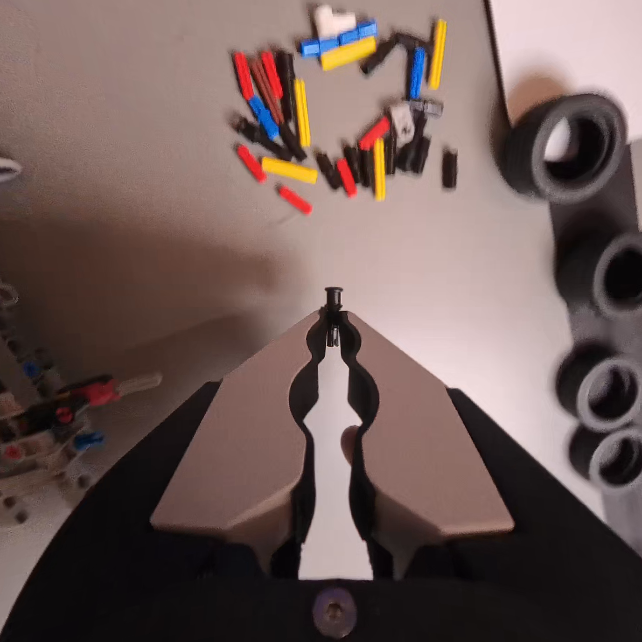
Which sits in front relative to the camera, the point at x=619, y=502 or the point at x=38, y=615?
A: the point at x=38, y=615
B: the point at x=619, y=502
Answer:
A: the point at x=38, y=615
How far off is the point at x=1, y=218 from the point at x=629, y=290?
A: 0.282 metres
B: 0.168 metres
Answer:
A: 0.282 metres
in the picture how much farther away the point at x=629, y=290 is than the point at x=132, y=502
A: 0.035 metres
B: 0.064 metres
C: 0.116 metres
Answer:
C: 0.116 metres
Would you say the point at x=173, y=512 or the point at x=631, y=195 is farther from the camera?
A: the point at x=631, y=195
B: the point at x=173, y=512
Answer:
A: the point at x=631, y=195
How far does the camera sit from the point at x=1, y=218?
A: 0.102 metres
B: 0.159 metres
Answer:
B: 0.159 metres
